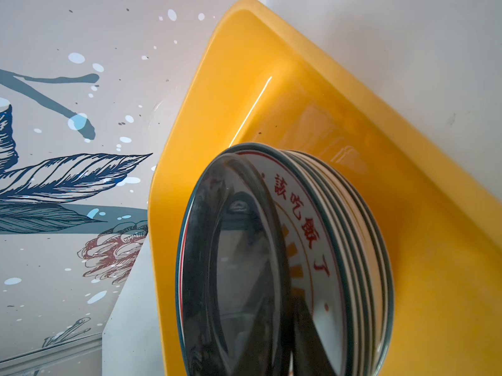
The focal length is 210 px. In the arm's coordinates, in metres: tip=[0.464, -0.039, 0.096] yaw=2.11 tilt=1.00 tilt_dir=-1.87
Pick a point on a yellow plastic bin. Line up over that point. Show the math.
Yellow plastic bin: pixel (489, 296)
Where the gripper would land: (358, 279)
Error right in the image: about 0.066 m
Error up in the image: about 0.001 m
Image right, in the arm's axes = (cos(yaw), sin(yaw)) = (cos(2.11), sin(2.11)) = (-0.513, 0.858)
Image up, in the arm's axes = (-sin(yaw), cos(yaw)) = (-0.858, -0.513)
Move = error right * image right + error up * image up = 0.066 * (-0.513, 0.858) + 0.001 * (-0.858, -0.513) = (-0.035, 0.056) m
New position = tip + move = (0.464, -0.039) + (-0.035, 0.056) = (0.429, 0.017) m
Distance to move = sqrt((-0.035)^2 + 0.056^2) = 0.066 m
Lined up before the move (within 0.02 m)? 0.066 >= 0.02, so no
